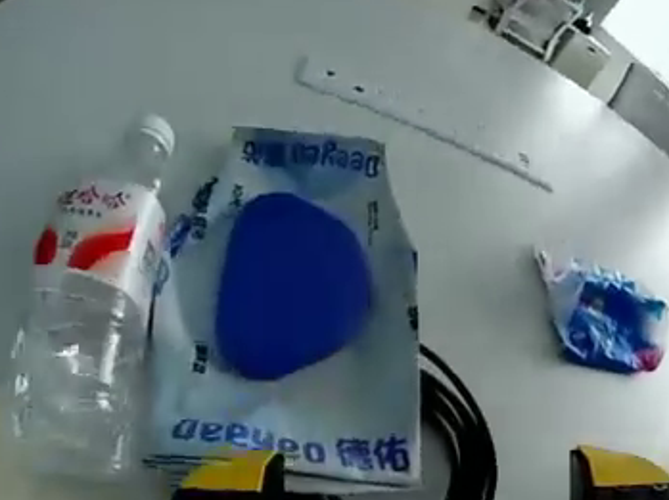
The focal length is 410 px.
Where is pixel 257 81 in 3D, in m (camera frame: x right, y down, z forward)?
(-0.072, -0.144, 0.328)

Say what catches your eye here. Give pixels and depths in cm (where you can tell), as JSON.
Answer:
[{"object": "white power strip", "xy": [418, 119], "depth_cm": 37.4}, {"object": "coiled black cable", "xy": [426, 483]}, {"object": "flat wipes pack", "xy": [292, 313], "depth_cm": 18.3}, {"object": "clear water bottle", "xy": [91, 322]}, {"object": "blue bag", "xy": [608, 317], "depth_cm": 26.8}, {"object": "white table", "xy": [33, 112]}]

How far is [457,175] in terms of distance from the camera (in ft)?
1.102

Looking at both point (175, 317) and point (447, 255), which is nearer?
point (175, 317)

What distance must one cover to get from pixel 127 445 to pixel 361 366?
0.105 meters

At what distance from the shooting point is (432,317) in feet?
0.761

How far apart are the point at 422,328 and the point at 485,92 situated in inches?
16.01

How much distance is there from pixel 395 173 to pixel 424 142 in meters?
0.068

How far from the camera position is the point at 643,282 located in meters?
0.355

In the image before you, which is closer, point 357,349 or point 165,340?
point 165,340

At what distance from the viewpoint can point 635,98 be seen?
40.18 inches

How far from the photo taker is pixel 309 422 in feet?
0.488

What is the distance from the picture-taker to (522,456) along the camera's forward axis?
0.186 meters

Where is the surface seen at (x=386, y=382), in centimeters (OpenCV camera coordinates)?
(2.0, 5.5, 16.3)

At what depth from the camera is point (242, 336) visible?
171 millimetres

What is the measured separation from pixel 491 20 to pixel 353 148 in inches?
128.85

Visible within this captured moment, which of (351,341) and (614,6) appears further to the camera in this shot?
(614,6)

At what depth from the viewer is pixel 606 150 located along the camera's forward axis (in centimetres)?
58.3
